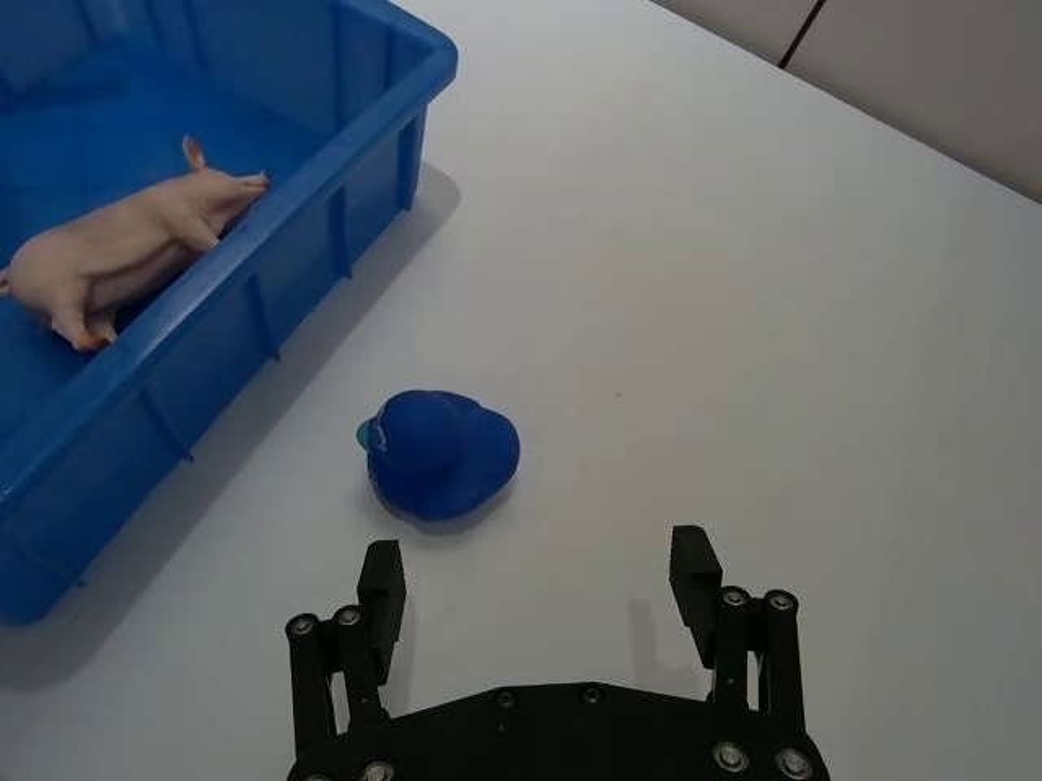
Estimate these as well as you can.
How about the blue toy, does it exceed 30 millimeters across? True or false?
true
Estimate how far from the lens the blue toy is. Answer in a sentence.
In camera coordinates, the blue toy has a depth of 199 millimeters.
